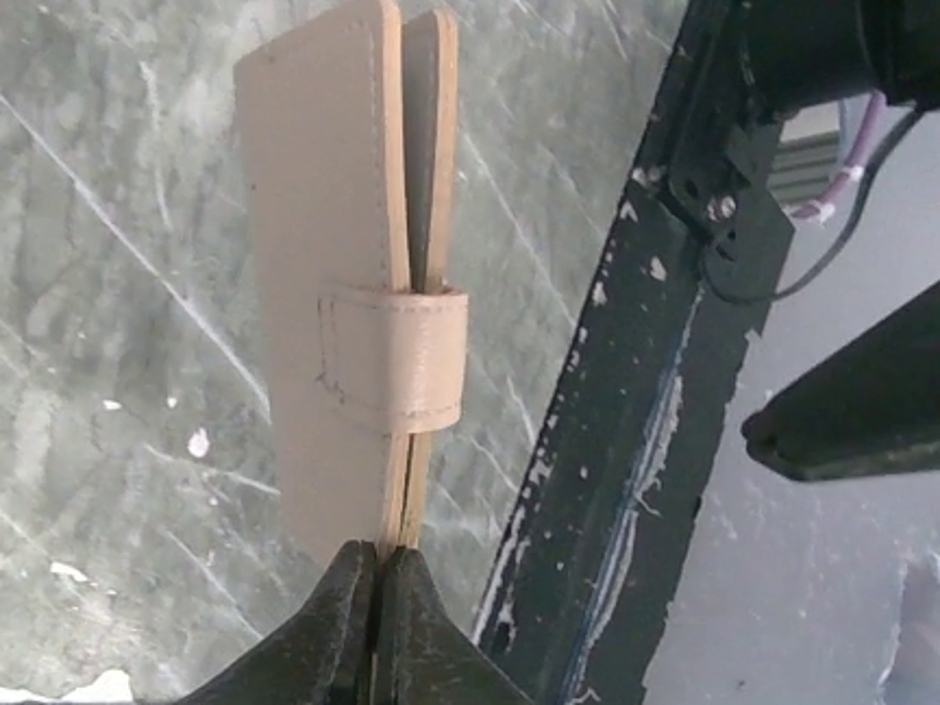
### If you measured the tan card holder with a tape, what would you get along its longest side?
about 82 mm

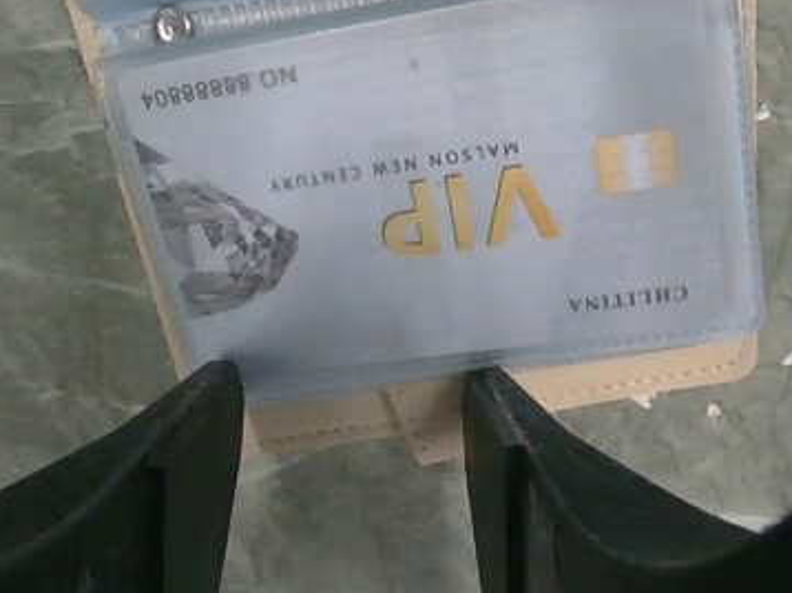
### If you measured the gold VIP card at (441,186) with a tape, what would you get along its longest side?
about 95 mm

